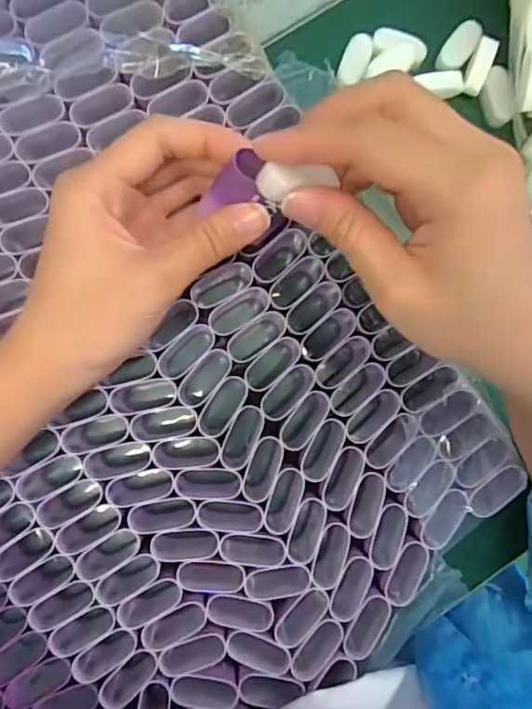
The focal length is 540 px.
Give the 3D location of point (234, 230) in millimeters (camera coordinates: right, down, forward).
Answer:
(-13, -51, 221)

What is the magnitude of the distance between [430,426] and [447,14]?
10.06 inches

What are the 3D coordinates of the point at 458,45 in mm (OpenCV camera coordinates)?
(119, -191, 332)

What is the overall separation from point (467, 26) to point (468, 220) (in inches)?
9.11

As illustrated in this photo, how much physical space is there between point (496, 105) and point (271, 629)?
0.33 metres

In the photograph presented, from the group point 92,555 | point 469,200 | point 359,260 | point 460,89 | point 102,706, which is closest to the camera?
point 469,200

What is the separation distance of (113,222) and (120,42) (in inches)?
4.97

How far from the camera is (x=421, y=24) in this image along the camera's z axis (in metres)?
0.34

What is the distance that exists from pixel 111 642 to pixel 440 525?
18.9 cm

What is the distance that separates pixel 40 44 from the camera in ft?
0.92

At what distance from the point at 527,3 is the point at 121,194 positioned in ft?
0.86

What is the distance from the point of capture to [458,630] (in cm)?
30.3

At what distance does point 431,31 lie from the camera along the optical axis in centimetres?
33.4

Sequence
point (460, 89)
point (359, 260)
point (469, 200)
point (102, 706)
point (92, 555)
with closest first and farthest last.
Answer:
point (469, 200) → point (359, 260) → point (102, 706) → point (92, 555) → point (460, 89)

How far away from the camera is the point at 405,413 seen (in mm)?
285

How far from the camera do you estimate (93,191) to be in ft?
0.68

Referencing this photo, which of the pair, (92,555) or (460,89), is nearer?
(92,555)

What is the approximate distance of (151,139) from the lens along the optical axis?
0.691 ft

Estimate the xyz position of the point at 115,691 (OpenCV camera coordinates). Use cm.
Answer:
(-7.8, 17.4, 27.8)

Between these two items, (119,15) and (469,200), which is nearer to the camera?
(469,200)

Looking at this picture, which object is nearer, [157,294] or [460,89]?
[157,294]

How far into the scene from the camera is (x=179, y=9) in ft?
0.93

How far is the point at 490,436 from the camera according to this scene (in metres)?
0.29
